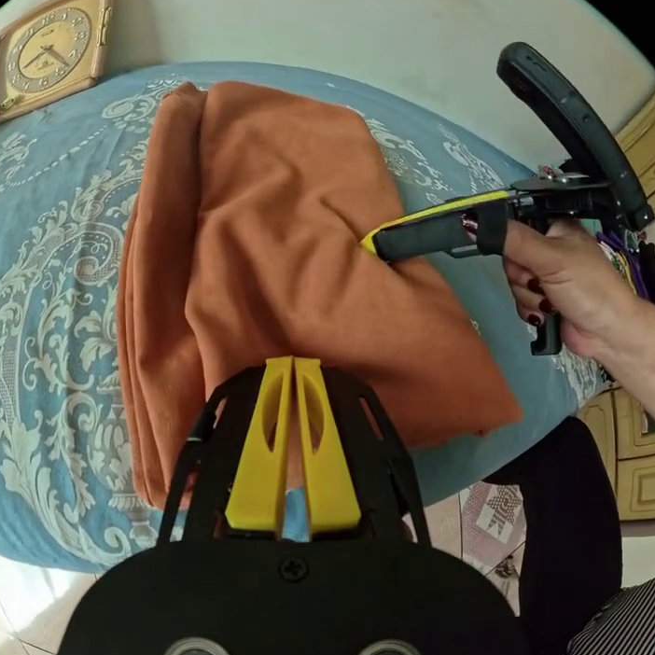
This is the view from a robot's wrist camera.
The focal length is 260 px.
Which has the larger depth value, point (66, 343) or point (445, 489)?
Between point (66, 343) and point (445, 489), the one lying at greater depth is point (445, 489).
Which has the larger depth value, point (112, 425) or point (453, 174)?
Between point (112, 425) and point (453, 174), the one lying at greater depth is point (453, 174).
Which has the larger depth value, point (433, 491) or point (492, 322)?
Between point (433, 491) and point (492, 322), the one lying at greater depth is point (492, 322).
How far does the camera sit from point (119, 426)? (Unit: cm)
Point (119, 426) has a depth from the camera of 19.2 cm.
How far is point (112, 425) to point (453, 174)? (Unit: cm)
The segment joining point (112, 425) and point (453, 174) has a length of 93.8 cm.
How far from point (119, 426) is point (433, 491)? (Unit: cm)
Point (433, 491) and point (119, 426) are 37.8 cm apart.
